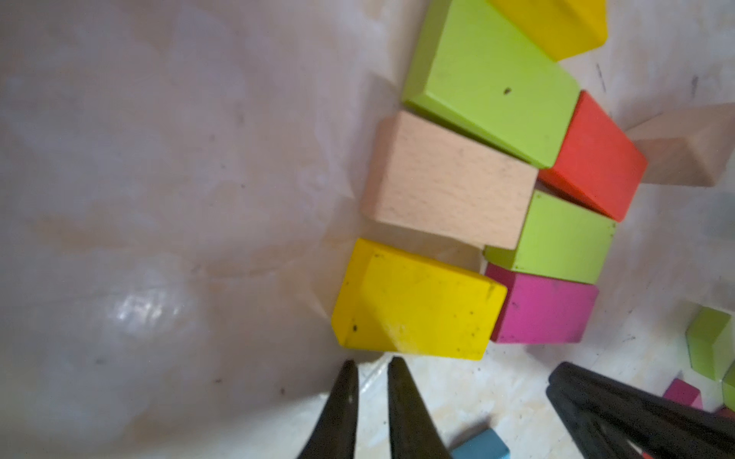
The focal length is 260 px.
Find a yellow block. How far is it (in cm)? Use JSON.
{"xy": [414, 305], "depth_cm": 8.5}
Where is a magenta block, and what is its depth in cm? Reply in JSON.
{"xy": [547, 308], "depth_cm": 11.3}
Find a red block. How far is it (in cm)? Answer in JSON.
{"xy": [598, 169], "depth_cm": 10.7}
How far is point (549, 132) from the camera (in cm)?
9.2
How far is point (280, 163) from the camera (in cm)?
7.5
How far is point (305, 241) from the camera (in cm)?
8.2
